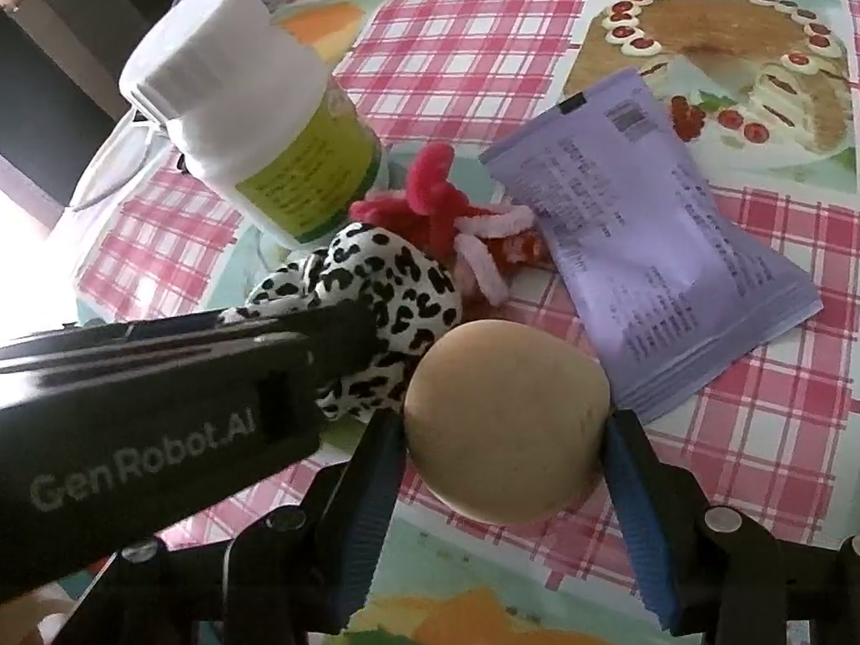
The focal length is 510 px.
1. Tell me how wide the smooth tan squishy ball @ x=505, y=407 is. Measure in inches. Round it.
2 inches
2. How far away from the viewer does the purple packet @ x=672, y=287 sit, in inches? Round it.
5 inches
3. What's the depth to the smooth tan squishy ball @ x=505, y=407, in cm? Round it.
11 centimetres
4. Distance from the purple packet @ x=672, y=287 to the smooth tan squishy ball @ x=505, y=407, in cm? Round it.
5 centimetres
